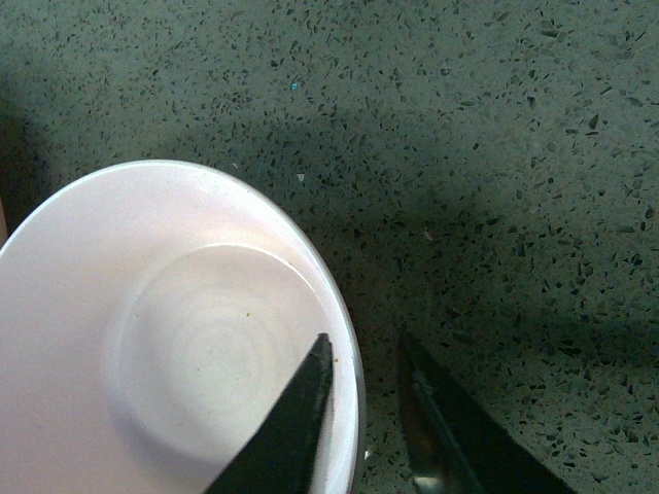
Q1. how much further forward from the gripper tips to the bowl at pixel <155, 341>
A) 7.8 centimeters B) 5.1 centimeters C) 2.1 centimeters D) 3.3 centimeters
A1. D

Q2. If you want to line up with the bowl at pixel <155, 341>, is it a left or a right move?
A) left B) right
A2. A

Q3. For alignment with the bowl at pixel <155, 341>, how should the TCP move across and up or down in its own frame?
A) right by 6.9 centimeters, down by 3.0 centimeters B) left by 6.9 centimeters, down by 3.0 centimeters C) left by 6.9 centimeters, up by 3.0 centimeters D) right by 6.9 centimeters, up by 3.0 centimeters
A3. B

